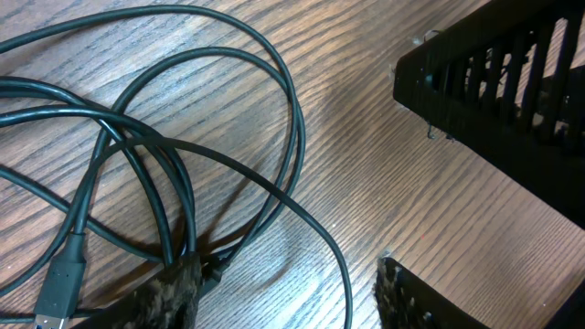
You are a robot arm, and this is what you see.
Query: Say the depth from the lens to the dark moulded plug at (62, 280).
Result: 133 millimetres
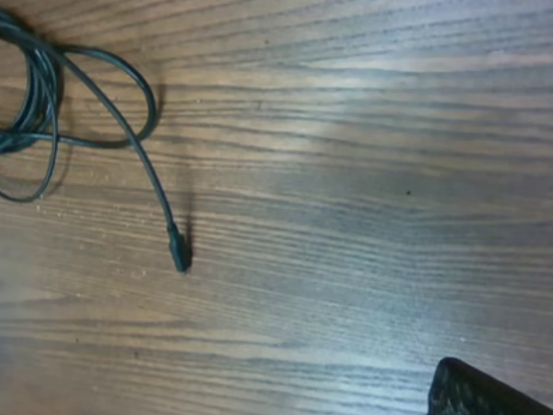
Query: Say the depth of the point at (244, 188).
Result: 267 millimetres
